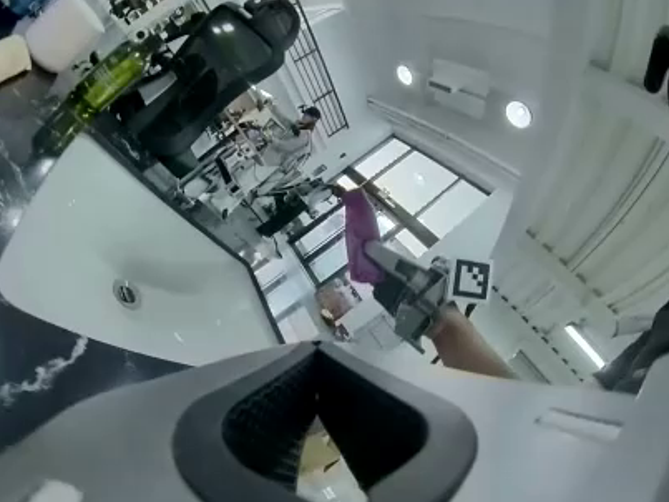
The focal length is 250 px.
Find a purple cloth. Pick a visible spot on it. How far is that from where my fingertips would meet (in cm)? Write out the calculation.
Where the fingertips would meet: at (329, 335), depth: about 11.0 cm
Purple cloth: at (359, 218), depth: about 38.8 cm
Ahead = object depth - fingertip depth = 38.8 - 11.0 = 27.8 cm
Right of the fingertips: about 6.5 cm
Down from the fingertips: about -5.5 cm
Distance = sqrt(ahead^2 + right^2 + down^2) = sqrt(27.8^2 + 6.5^2 + (-5.5)^2) = 29.1 cm
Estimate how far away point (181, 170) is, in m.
0.951
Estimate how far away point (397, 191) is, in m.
5.915
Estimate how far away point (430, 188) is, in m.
5.630
